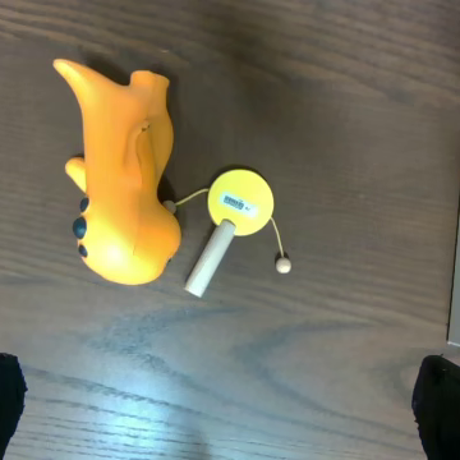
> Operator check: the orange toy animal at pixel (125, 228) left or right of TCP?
Left, that's it.
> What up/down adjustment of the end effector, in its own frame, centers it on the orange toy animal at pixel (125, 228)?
Shift 3.7 cm down.
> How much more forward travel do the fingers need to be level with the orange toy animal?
Close to 15.6 cm.
